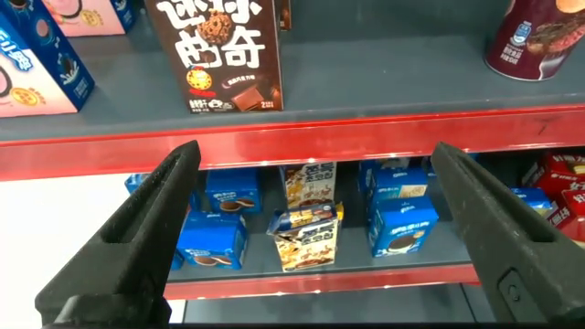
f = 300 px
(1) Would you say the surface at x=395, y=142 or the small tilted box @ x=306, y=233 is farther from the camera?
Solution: The small tilted box @ x=306, y=233.
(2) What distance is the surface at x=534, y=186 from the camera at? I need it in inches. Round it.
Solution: 24in.
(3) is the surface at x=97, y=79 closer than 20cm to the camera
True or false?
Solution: False.
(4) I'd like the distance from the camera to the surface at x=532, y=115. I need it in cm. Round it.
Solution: 22cm.
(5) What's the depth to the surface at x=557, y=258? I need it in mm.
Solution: 73mm.
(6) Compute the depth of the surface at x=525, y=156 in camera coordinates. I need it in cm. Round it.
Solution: 65cm.
